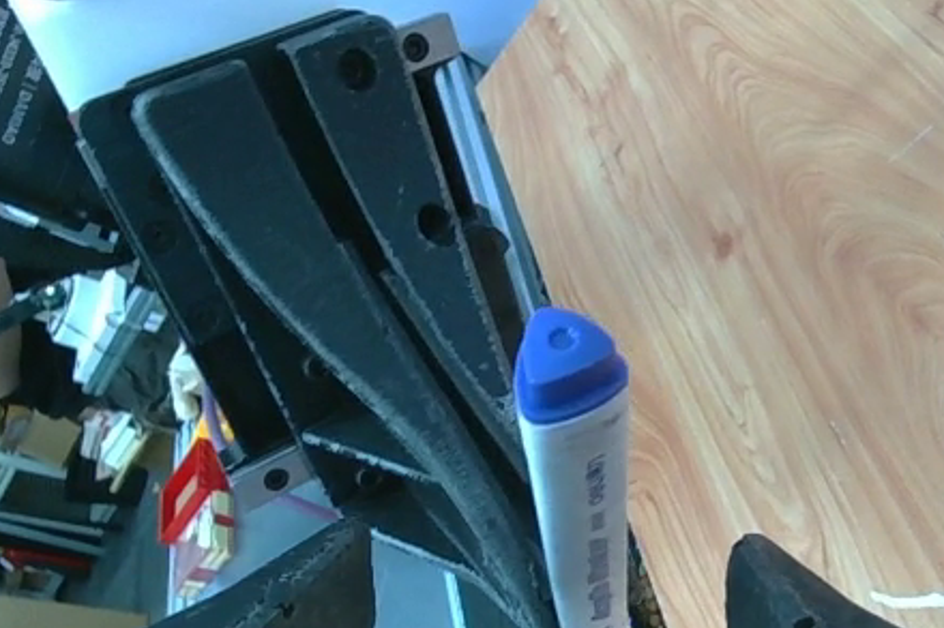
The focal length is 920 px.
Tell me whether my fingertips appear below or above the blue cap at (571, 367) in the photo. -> Below.
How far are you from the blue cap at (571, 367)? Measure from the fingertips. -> 5.5 cm.
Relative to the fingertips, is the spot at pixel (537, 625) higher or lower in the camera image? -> Lower.
